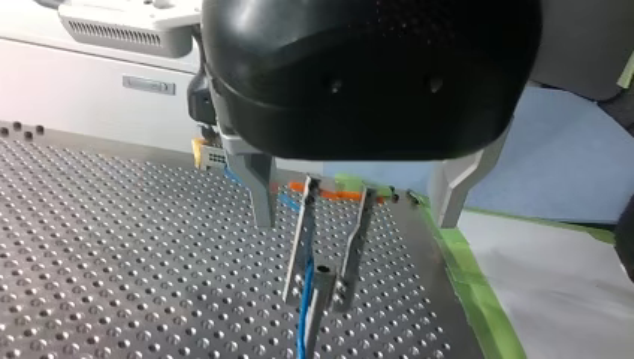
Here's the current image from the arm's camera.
Is the separation between point (60, 94) and the camera under 2000 millimetres?
Yes
Depth reading at point (6, 77)? Give it in mm. Number only.
1028
I need to know if point (33, 264) is closer than 900 millimetres to the camera.
Yes
